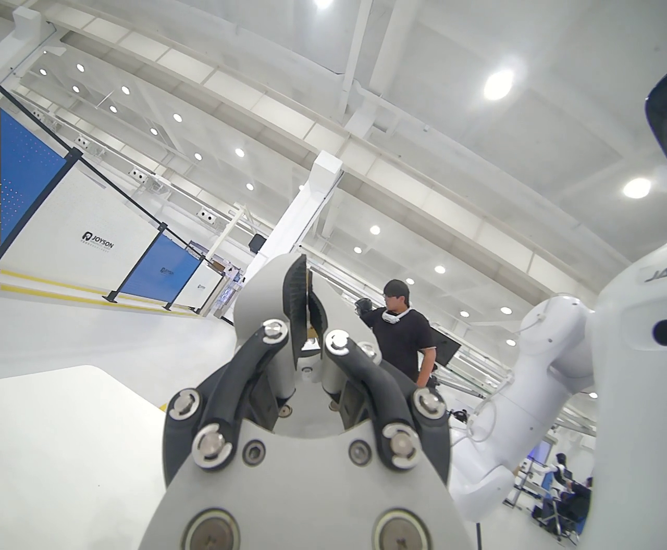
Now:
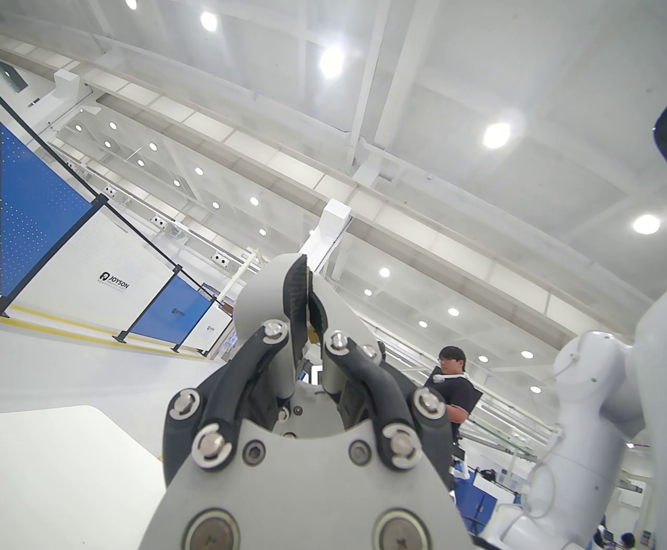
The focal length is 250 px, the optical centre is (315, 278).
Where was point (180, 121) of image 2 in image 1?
[153, 60]
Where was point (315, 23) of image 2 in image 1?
out of view
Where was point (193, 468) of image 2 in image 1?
on the gripper
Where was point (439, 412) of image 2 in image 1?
on the gripper
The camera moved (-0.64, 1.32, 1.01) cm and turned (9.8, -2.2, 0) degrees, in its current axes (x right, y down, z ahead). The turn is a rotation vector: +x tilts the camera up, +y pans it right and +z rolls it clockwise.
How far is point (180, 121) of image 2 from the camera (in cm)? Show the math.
Same point in image 1: (153, 60)
Lens distortion: too large to triangulate
Estimated depth: about 515.3 cm
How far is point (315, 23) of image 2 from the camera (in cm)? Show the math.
Same point in image 1: out of view, so can't triangulate
Estimated depth: about 312.1 cm
